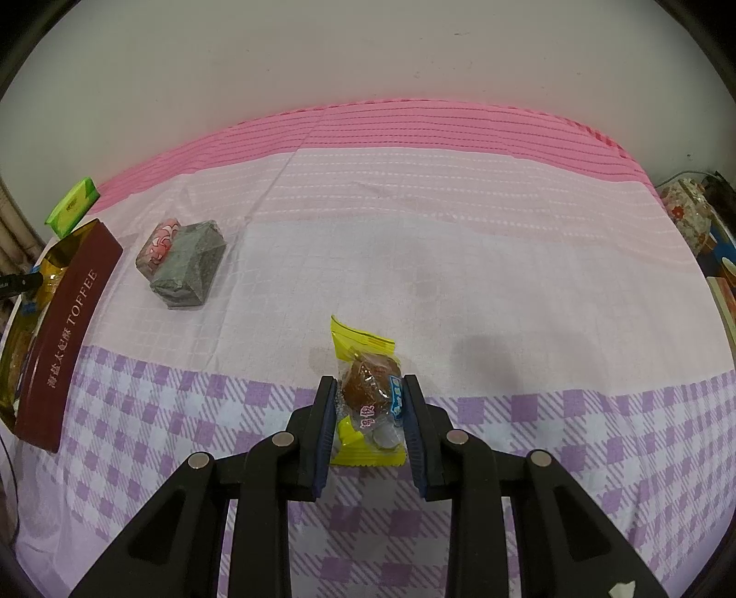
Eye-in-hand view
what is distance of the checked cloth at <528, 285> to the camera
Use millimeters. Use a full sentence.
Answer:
The camera is separated from the checked cloth at <528, 285> by 151 mm.
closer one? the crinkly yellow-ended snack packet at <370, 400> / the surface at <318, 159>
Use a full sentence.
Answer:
The crinkly yellow-ended snack packet at <370, 400> and the surface at <318, 159> differ in depth, and the closer of them is the crinkly yellow-ended snack packet at <370, 400>.
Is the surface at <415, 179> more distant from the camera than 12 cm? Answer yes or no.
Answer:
Yes
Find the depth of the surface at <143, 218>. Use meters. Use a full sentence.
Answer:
The estimated depth of the surface at <143, 218> from the camera is 0.246 m.
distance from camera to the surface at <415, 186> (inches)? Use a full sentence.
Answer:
Relative to the camera, the surface at <415, 186> sits at a depth of 8.2 in.
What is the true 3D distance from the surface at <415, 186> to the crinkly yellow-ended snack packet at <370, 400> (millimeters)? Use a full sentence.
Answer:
The real-world distance between the surface at <415, 186> and the crinkly yellow-ended snack packet at <370, 400> is approximately 175 mm.
